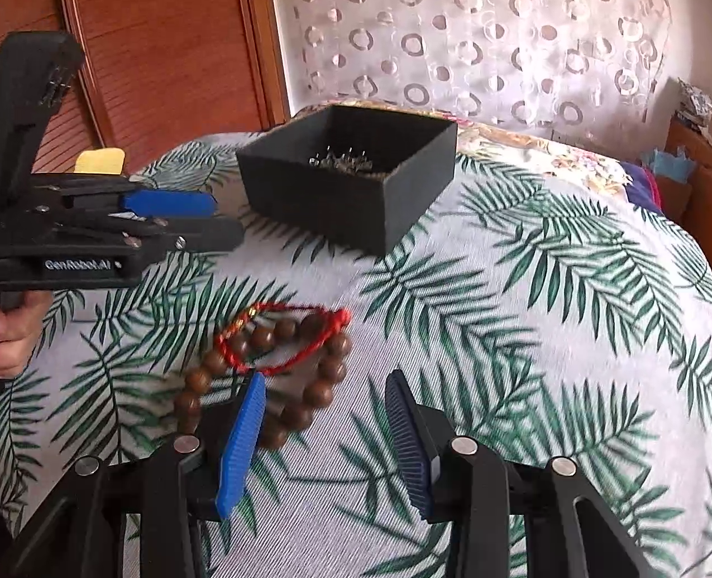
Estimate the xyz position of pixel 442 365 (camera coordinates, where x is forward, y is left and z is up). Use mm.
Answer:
(163, -43, -37)

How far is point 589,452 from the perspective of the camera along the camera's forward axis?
4.73 inches

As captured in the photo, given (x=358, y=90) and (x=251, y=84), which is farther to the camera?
(x=358, y=90)

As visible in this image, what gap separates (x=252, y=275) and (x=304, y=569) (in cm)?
17.5

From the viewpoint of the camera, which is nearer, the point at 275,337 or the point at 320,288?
the point at 275,337

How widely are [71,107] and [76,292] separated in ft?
2.578

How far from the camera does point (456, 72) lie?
1656 millimetres

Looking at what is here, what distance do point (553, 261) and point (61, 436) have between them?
1.101 ft

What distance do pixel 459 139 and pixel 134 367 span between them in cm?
122.4

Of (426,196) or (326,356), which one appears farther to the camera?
(426,196)

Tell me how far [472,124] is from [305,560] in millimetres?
1448

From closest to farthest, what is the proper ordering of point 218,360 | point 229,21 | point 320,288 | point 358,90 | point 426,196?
point 218,360 < point 320,288 < point 426,196 < point 229,21 < point 358,90

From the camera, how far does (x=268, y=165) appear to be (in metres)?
0.222

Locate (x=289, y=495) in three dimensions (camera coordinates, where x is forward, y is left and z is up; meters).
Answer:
(0.122, 0.026, -0.085)

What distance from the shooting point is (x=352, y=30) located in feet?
5.529

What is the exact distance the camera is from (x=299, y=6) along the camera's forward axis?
1.645 m

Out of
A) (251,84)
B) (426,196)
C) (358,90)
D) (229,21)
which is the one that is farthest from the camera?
(358,90)

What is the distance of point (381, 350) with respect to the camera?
0.563 feet

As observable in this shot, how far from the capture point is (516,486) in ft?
0.227

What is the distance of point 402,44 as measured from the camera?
165.2cm

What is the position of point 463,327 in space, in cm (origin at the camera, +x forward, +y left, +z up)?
(17.8, -5.8, -2.0)

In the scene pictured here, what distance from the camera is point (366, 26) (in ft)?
5.372

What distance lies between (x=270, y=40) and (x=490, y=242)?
7.530 feet
